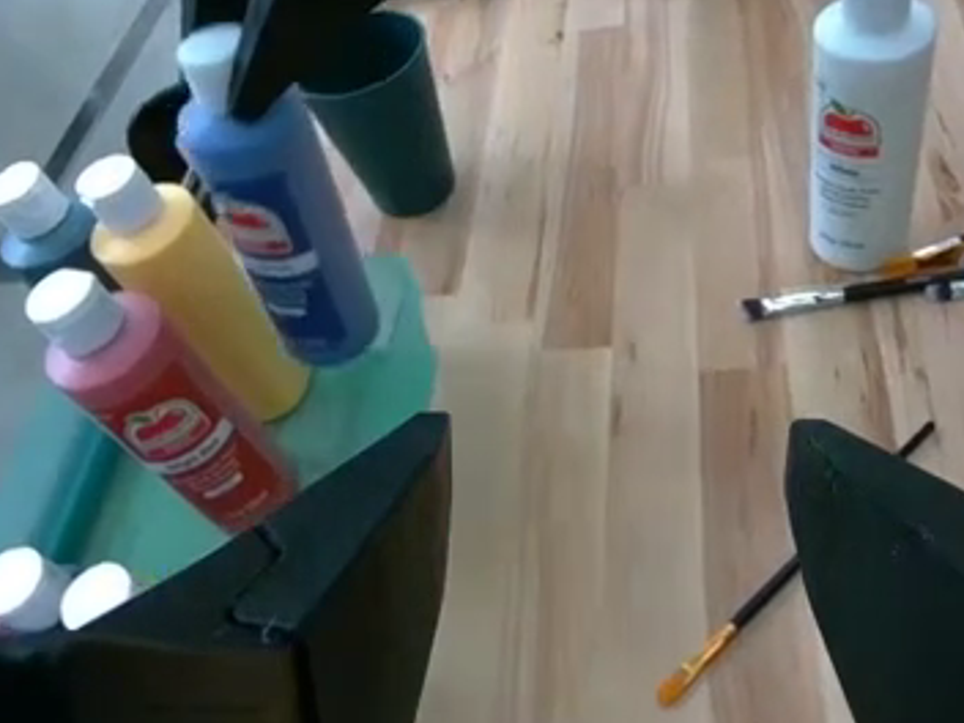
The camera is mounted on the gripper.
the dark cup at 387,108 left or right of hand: left
